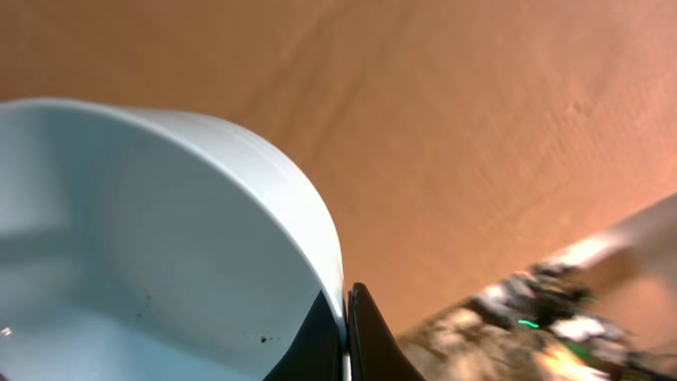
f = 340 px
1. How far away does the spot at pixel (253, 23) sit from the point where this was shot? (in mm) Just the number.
239
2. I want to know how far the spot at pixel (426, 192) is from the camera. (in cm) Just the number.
33.8
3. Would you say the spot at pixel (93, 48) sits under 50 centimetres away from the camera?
Yep
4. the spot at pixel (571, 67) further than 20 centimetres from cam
Yep
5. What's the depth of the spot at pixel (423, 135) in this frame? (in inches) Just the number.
11.7
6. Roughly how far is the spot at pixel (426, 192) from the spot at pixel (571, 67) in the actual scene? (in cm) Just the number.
15.6
